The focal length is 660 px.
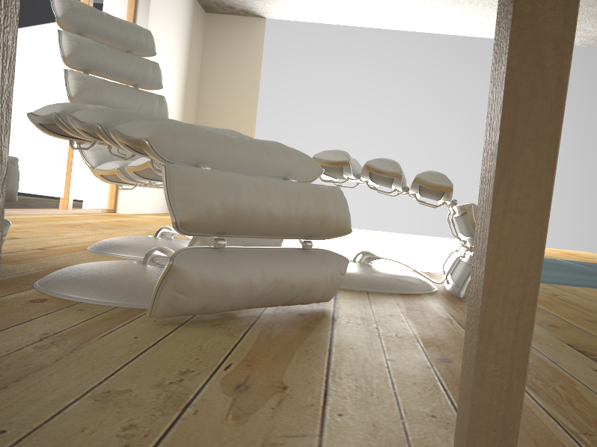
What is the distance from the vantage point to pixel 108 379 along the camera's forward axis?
879 millimetres

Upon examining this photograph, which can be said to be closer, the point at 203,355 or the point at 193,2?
the point at 203,355

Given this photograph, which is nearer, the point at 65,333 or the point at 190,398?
the point at 190,398

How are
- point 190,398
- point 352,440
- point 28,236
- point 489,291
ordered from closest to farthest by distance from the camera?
1. point 489,291
2. point 352,440
3. point 190,398
4. point 28,236

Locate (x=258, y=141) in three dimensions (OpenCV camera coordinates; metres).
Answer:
(-0.09, -0.19, 1.55)

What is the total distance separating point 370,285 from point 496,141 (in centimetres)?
173

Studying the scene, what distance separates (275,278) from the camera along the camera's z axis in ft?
4.62

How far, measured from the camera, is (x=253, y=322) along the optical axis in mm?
1363

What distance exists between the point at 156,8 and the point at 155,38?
272mm

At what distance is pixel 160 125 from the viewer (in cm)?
132

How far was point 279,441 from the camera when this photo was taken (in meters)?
0.71

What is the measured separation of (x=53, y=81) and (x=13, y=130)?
2.02 feet

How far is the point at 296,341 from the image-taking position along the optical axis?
121cm

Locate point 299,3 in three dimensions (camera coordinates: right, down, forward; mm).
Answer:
(12, -2436, 7250)

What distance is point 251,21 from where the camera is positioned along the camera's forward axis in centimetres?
801

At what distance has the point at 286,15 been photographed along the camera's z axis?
7.78m

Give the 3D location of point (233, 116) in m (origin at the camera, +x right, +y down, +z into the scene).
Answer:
(-0.79, -1.31, 8.06)

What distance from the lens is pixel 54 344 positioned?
1.03m

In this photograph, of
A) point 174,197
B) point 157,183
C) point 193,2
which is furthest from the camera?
point 193,2

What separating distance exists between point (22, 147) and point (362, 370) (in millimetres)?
3799

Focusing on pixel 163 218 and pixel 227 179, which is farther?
pixel 163 218

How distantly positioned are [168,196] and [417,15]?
6.59m

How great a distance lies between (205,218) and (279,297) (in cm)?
29
